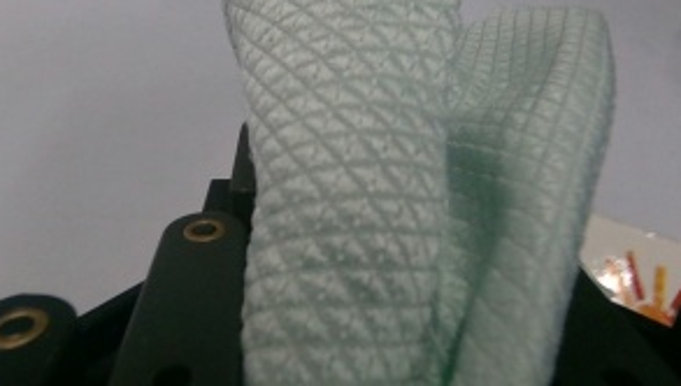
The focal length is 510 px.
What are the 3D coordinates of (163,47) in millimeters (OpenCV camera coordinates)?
(-50, -41, 136)

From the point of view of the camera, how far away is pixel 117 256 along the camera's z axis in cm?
11.3

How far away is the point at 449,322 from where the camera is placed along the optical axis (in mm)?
66

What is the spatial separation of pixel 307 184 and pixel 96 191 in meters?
0.078

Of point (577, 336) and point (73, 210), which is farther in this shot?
point (73, 210)

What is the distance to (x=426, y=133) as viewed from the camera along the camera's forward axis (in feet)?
0.212

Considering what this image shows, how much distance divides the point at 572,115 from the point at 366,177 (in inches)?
1.18

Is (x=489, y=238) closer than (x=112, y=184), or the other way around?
(x=489, y=238)

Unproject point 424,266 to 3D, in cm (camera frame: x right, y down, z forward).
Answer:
(1.0, 0.9, 6.2)

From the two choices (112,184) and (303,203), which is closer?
(303,203)

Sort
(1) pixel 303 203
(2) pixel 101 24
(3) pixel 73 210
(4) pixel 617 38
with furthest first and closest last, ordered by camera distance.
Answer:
(4) pixel 617 38 → (2) pixel 101 24 → (3) pixel 73 210 → (1) pixel 303 203

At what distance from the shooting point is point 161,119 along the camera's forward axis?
128 mm

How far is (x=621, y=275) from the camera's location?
123mm

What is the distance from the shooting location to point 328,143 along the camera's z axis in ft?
0.205

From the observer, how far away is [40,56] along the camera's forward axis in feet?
0.422

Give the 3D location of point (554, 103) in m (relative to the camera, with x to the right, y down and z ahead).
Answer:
(0.029, -0.012, 0.070)

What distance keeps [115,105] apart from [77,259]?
4.1cm

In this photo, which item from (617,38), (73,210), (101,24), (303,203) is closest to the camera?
(303,203)

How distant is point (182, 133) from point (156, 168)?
1.1cm

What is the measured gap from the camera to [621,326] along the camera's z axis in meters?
0.066

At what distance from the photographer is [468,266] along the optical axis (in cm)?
6.8

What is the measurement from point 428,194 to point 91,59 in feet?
0.361

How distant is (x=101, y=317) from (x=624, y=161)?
142mm
